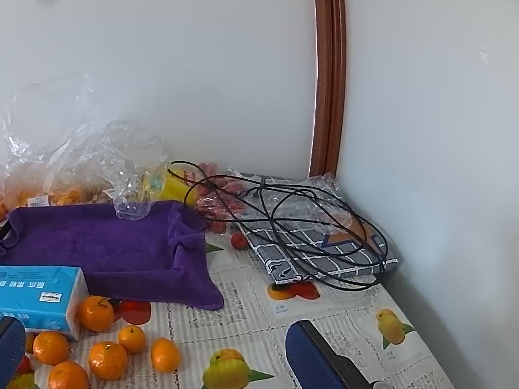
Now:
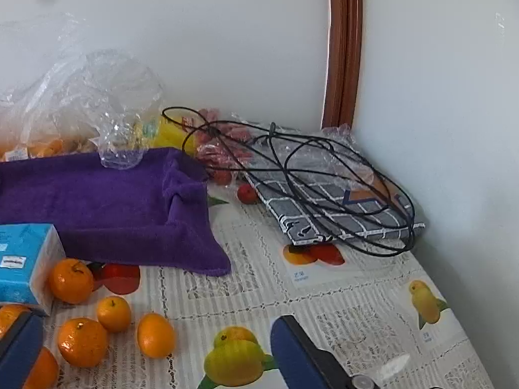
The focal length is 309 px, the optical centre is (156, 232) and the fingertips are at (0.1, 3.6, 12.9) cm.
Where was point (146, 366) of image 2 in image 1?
[158, 379]
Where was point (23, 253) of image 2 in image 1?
[58, 290]
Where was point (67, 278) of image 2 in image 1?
[94, 311]
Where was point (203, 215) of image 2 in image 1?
[202, 260]
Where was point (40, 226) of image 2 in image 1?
[70, 268]
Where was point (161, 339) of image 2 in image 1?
[170, 357]
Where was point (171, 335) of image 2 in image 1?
[177, 354]
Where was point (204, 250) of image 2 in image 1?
[203, 289]
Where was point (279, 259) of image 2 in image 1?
[264, 296]
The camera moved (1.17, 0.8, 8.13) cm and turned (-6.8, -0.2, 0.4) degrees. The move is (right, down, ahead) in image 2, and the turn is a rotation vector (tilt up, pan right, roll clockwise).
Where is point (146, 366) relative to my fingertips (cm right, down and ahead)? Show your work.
Same point in image 1: (158, 379)
Lens distortion: too large to triangulate
Estimated depth ≈ 24.3 cm
Right of the camera ≈ -0.8 cm
Down from the camera ≈ 11.3 cm
Offset = (right, down, depth) - fingertips = (-0.8, 11.3, 24.3) - (0.1, 3.6, 12.9) = (-0.9, 7.7, 11.4) cm
Between the fingers? no
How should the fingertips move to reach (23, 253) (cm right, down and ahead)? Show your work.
Same point in image 1: (58, 290)
Lens distortion: too large to triangulate
Estimated depth ≈ 27.4 cm
Right of the camera ≈ -12.7 cm
Down from the camera ≈ 2.0 cm
Offset = (right, down, depth) - fingertips = (-12.7, 2.0, 27.4) - (0.1, 3.6, 12.9) = (-12.8, -1.6, 14.5) cm
Between the fingers? no
